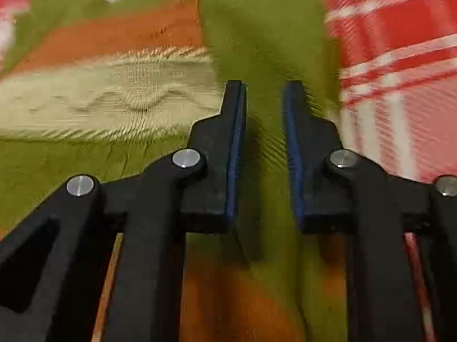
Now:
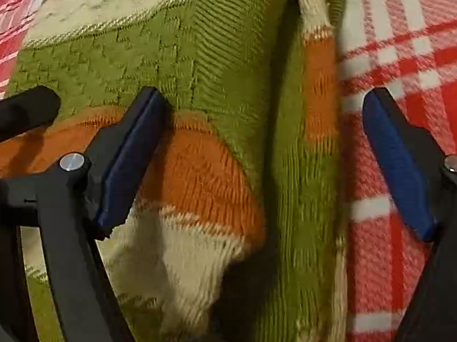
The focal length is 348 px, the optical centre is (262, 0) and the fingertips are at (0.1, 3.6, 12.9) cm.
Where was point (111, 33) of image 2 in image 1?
[102, 146]
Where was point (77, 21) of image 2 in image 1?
[54, 118]
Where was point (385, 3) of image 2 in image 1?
[380, 151]
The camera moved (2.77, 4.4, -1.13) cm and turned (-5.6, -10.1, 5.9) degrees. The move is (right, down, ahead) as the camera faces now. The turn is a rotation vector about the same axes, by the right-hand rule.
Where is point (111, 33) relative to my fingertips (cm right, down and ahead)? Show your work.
Same point in image 1: (102, 146)
Lens distortion: too large to triangulate
Depth ≈ 15.5 cm
Right of the camera ≈ -7.2 cm
Down from the camera ≈ 1.6 cm
Offset = (right, down, depth) - fingertips = (-7.2, 1.6, 15.5) - (0.1, 3.6, 12.9) = (-7.3, -2.0, 2.6) cm
Would the fingertips close on that exact spot? no
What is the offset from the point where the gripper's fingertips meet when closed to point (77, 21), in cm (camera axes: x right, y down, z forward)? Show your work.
Same point in image 1: (54, 118)
Lens distortion: too large to triangulate
Depth ≈ 17.4 cm
Right of the camera ≈ -10.3 cm
Down from the camera ≈ 1.2 cm
Offset = (right, down, depth) - fingertips = (-10.3, 1.2, 17.4) - (0.1, 3.6, 12.9) = (-10.4, -2.4, 4.5) cm
Would the fingertips close on that exact spot? no
